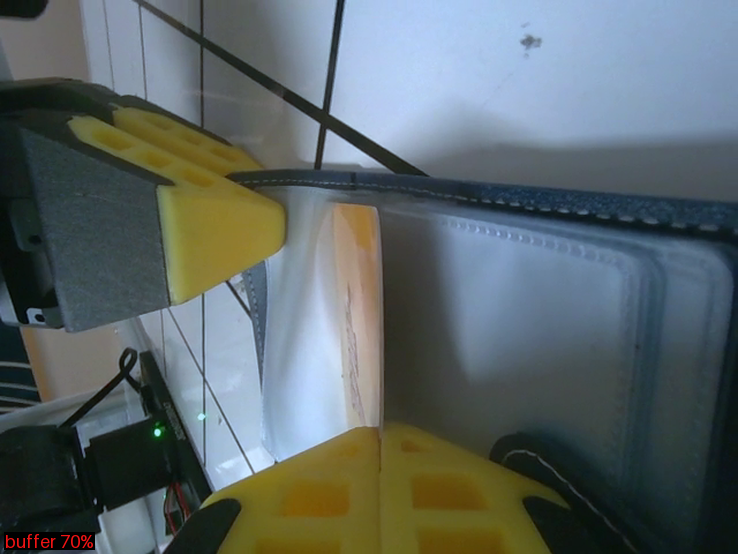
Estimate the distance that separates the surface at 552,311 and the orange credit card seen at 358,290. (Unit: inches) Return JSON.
{"estimate_in": 1.7}
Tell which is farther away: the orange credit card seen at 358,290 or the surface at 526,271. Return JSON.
{"estimate": "orange credit card seen at 358,290"}
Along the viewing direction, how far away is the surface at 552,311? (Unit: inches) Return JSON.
{"estimate_in": 3.0}
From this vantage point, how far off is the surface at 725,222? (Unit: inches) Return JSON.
{"estimate_in": 2.2}
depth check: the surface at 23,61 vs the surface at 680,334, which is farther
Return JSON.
{"estimate": "surface at 23,61"}
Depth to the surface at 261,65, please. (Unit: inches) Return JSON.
{"estimate_in": 5.9}
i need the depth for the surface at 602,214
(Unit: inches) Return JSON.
{"estimate_in": 2.7}
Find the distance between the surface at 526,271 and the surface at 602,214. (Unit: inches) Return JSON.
{"estimate_in": 0.6}
